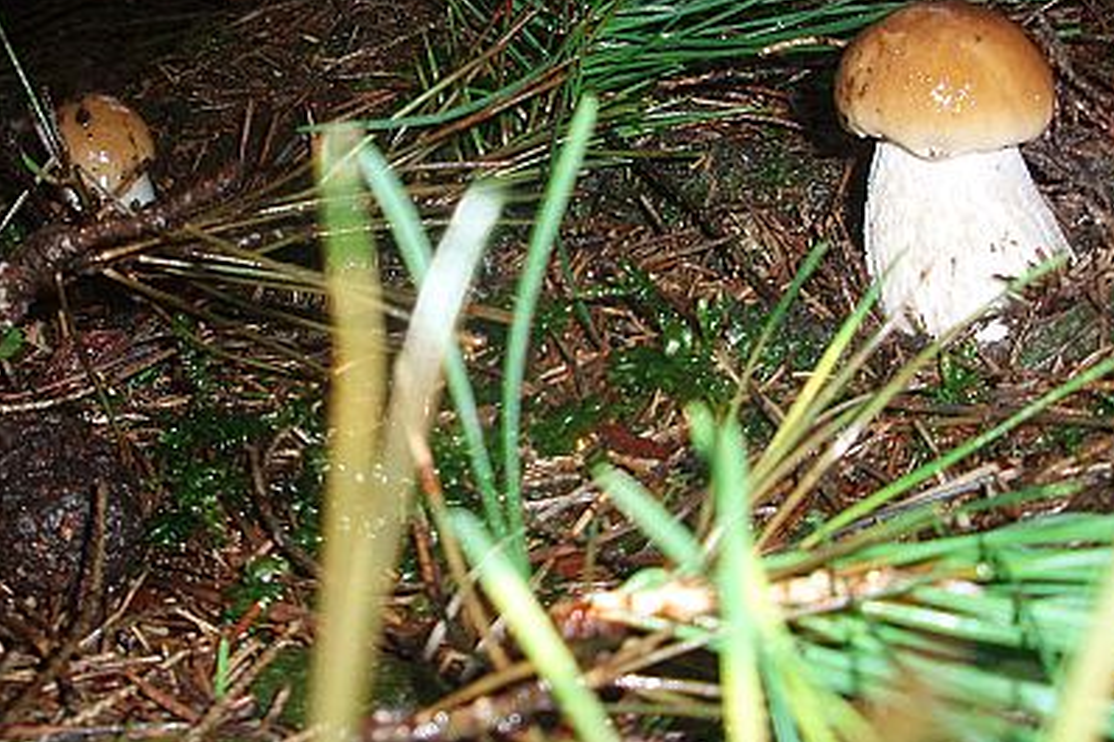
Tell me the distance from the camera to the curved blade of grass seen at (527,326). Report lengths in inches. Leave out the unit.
14.4
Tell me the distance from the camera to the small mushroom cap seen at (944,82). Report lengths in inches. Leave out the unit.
18.9
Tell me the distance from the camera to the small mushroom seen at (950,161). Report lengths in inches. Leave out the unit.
20.0
